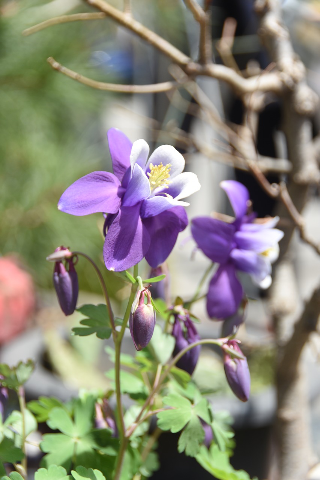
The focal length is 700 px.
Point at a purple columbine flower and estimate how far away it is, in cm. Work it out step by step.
Position in the image: (135, 201)
Endpoints: (125, 269), (142, 140)
Apparent size = √((142 - 125)² + (269 - 140)²) = 130 px
Physical size ≈ 4.8 cm
Depth = focal length · physical size / apparent size = 700 · 4.8 / 130 = 25.8 cm
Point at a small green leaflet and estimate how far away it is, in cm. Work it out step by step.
Position in the image: (175, 413)
Endpoints: (166, 429), (183, 397)
Apparent size = √((183 - 166)² + (429 - 397)²) = 36 px
Physical size ≈ 1.4 cm
Depth = focal length · physical size / apparent size = 700 · 1.4 / 36 = 27.2 cm
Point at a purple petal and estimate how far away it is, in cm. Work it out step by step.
Position in the image: (126, 240)
Endpoints: (117, 271), (136, 205)
Apparent size = √((136 - 117)² + (271 - 205)²) = 69 px
Physical size ≈ 2.4 cm
Depth = focal length · physical size / apparent size = 700 · 2.4 / 69 = 24.3 cm
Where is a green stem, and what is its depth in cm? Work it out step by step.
Position in the image: (22, 428)
Endpoints: (20, 385), (25, 477)
Apparent size = √((25 - 20)² + (477 - 385)²) = 92 px
Physical size ≈ 3.8 cm
Depth = focal length · physical size / apparent size = 700 · 3.8 / 92 = 28.9 cm
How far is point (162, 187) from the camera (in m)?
0.264
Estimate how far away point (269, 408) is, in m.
0.433
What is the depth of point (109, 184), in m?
0.257
